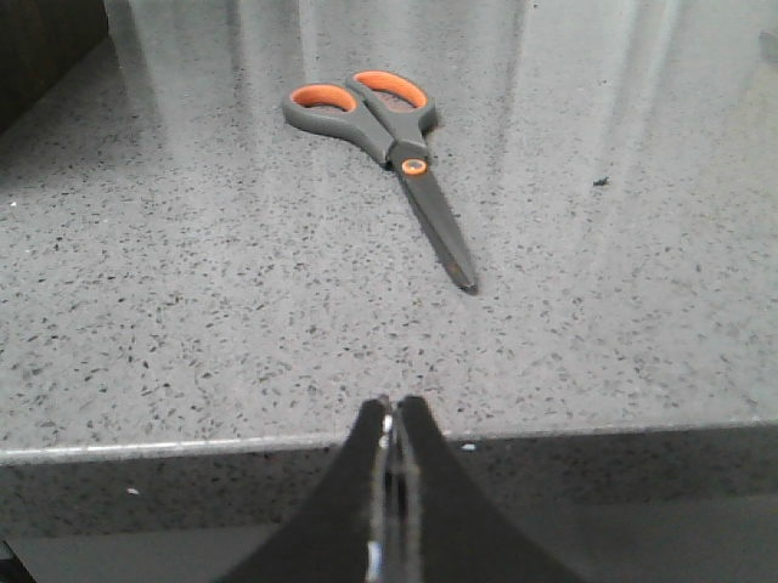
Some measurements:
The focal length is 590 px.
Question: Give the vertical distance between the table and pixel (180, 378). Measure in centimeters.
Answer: Its height is 0.0 cm.

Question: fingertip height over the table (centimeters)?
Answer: The drop is 3.7 cm.

